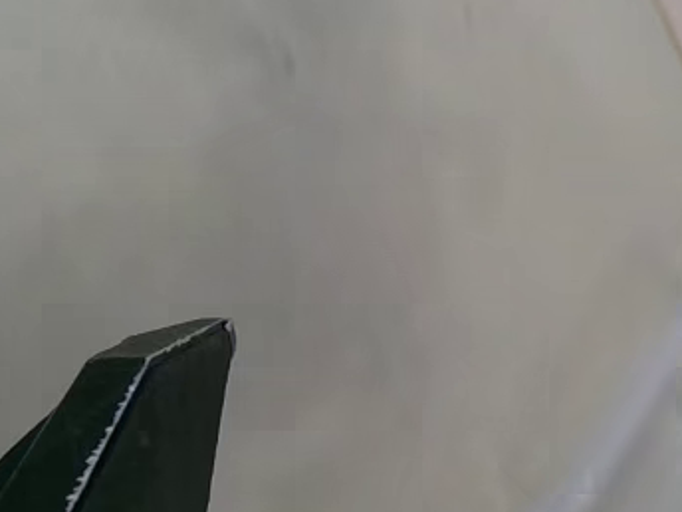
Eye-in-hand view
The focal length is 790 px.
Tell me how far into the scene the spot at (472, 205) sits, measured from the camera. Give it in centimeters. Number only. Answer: 29.5
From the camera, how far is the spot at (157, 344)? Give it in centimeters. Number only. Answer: 8.7
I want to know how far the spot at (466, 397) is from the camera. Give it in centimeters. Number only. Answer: 25.8
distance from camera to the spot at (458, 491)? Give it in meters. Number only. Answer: 0.241
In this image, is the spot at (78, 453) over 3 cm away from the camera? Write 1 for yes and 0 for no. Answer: 1
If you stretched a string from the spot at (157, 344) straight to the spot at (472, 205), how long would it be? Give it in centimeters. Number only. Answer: 22.1
